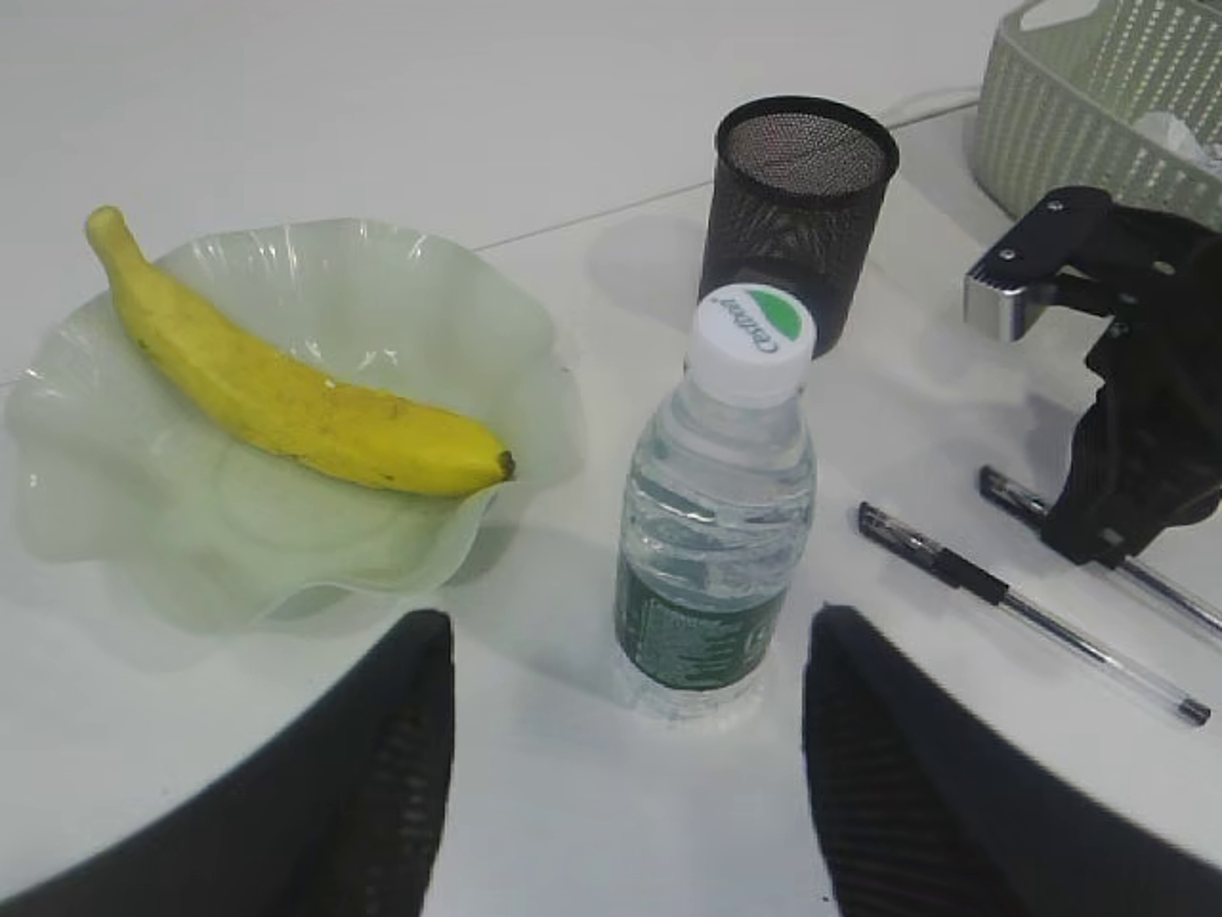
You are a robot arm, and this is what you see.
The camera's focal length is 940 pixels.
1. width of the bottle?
2.2 inches
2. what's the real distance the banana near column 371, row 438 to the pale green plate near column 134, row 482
4.0 inches
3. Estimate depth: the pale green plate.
15.4 inches
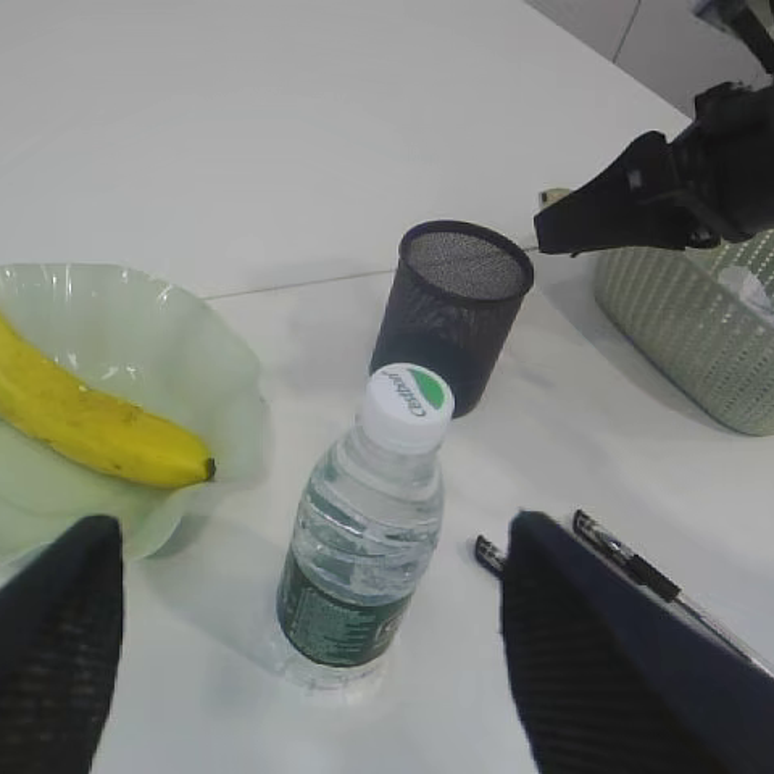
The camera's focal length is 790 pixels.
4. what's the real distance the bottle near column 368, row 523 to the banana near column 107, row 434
7.0 inches
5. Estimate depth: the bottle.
11.8 inches
